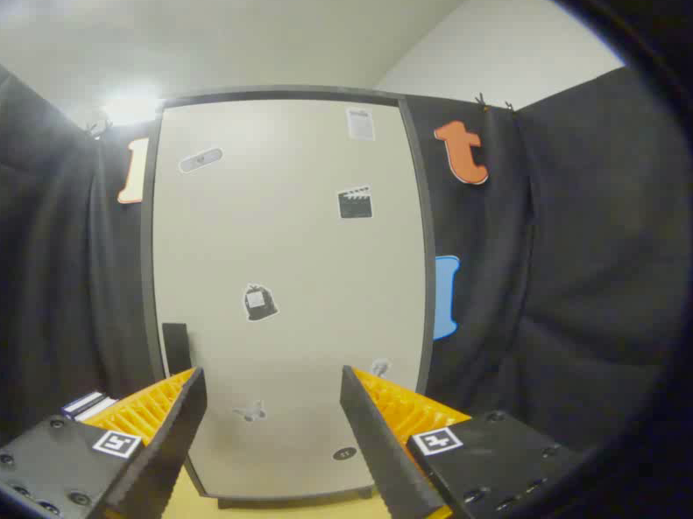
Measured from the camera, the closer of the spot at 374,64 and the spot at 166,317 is the spot at 166,317.
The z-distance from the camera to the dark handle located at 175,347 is 27.7 centimetres.
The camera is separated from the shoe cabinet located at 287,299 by 32.0 centimetres.
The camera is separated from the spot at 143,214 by 28.3 centimetres.
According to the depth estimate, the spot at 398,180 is 35.7 centimetres from the camera.
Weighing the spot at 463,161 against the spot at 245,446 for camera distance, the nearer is the spot at 245,446.
